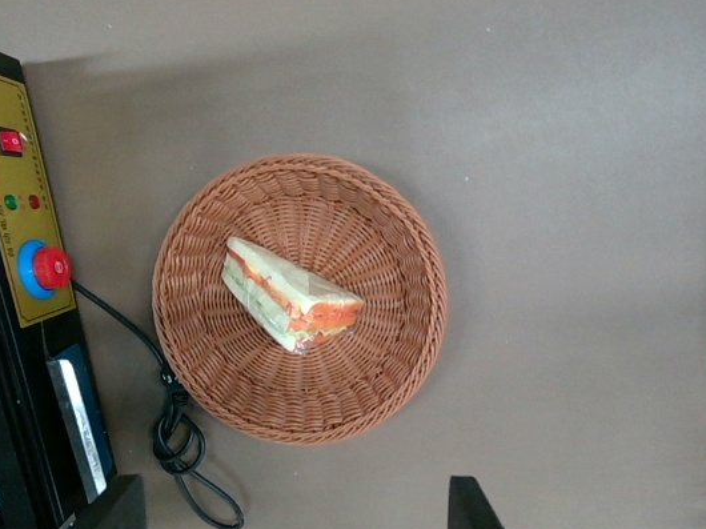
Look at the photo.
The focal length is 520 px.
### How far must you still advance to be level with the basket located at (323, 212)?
Something like 390 millimetres.

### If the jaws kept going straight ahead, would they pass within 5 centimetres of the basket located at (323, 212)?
no

